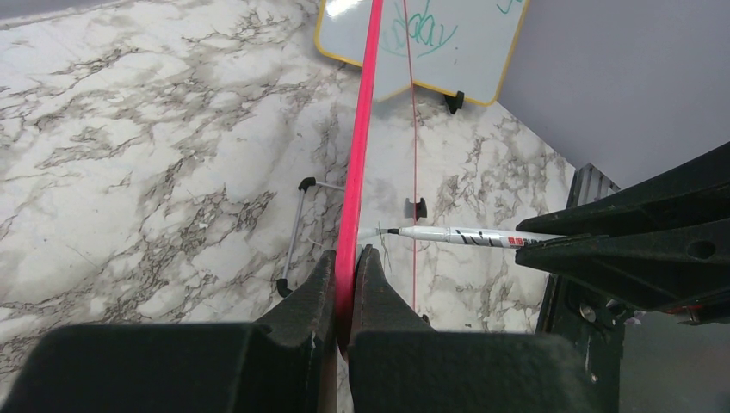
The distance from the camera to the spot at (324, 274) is 5 inches.
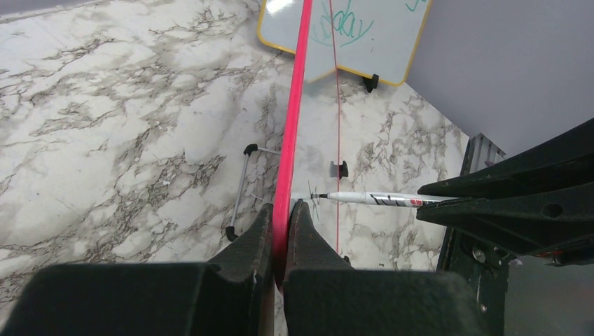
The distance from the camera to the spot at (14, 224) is 11 inches.
